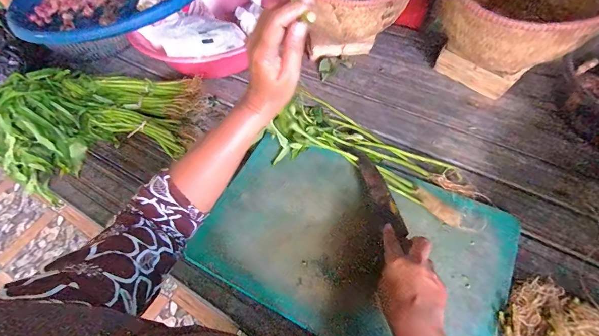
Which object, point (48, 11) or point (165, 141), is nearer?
point (165, 141)

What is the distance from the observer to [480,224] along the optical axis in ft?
1.637

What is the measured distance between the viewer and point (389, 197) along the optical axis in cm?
51.8

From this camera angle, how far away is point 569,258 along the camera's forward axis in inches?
18.97

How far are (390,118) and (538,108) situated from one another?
27.6 cm

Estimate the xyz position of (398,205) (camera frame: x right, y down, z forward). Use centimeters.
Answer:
(15.9, 6.2, 52.5)

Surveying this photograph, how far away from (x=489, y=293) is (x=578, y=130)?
0.382 m

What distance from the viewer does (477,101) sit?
66.6 cm

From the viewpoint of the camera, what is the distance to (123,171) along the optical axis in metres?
0.640

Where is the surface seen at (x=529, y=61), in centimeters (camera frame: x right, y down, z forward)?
(36.7, -17.0, 54.1)

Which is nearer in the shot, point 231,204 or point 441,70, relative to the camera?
point 231,204

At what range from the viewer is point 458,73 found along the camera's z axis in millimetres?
677

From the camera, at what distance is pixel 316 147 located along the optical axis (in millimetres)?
591

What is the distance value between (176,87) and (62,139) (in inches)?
9.72

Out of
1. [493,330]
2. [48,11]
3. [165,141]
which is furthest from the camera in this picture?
[48,11]

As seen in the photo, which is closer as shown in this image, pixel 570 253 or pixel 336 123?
pixel 570 253

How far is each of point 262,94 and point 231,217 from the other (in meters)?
0.241

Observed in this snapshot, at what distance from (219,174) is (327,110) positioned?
0.326 m

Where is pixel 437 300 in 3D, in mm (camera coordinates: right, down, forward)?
(159, 156, 377)

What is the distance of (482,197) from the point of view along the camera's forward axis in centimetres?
53.1

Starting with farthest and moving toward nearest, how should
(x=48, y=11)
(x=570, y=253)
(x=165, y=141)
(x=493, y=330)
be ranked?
(x=48, y=11), (x=165, y=141), (x=570, y=253), (x=493, y=330)

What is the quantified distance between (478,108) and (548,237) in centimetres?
27.2

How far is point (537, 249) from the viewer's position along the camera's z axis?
488mm
